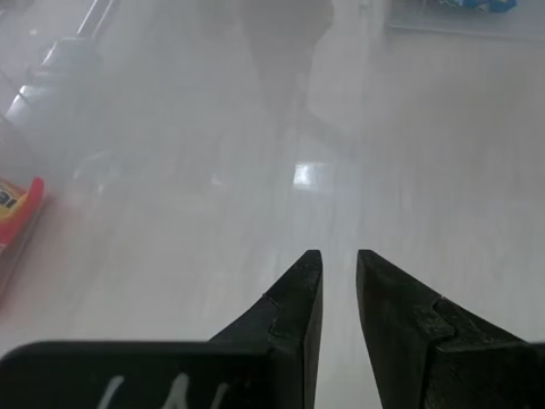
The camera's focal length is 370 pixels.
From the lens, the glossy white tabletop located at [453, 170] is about 11.6 inches away.
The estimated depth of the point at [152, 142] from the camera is 14.2 inches.
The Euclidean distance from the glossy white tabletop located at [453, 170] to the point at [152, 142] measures 10.8 inches.
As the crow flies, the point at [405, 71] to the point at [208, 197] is 8.8 inches.
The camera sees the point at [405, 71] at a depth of 13.7 inches.
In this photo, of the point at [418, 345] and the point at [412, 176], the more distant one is the point at [412, 176].
